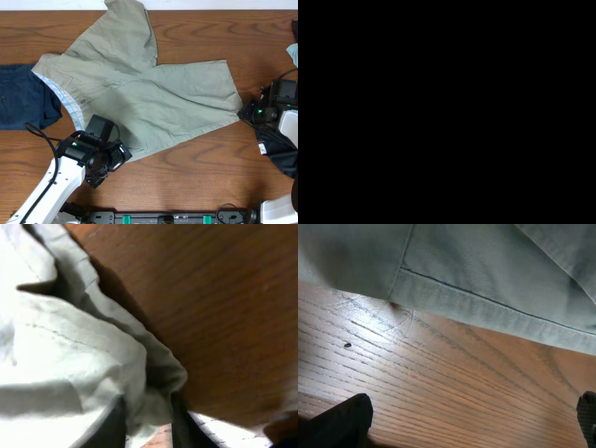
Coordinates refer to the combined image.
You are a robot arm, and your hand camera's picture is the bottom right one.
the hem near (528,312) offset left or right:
0.033 metres to the right.
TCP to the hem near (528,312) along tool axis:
0.054 metres.
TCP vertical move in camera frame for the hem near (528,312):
Up.
